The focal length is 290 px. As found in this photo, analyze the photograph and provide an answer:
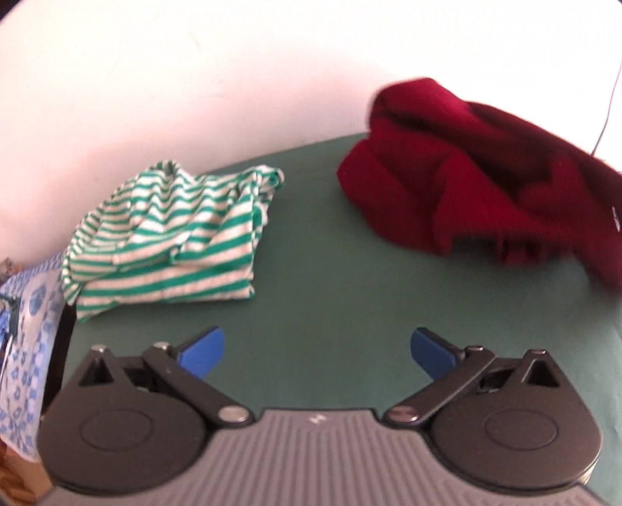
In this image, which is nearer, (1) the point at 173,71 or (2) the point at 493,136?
(2) the point at 493,136

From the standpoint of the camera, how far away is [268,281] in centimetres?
30.2

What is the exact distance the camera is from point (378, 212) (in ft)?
1.018

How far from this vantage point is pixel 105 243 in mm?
264

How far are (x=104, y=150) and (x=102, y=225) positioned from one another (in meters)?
0.208

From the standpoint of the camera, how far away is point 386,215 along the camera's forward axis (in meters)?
0.304

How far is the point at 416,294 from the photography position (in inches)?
10.44

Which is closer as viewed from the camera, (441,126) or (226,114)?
(441,126)

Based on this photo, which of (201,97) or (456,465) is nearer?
(456,465)

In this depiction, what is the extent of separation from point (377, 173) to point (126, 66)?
0.403m

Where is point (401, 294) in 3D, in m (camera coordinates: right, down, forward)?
(0.074, 0.031, 0.269)

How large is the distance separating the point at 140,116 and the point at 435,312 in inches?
19.52

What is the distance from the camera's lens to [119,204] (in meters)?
0.286

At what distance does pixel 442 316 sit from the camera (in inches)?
9.77

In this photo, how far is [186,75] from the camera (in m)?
0.336

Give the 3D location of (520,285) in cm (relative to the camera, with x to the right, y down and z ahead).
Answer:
(20.1, 2.5, 24.8)

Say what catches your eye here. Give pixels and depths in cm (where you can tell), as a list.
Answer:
- crumpled green-and-white striped garment (166, 229): 26.1 cm
- sweater (486, 187)
- blue floral cloth (27, 343)

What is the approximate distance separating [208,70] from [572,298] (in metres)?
0.552
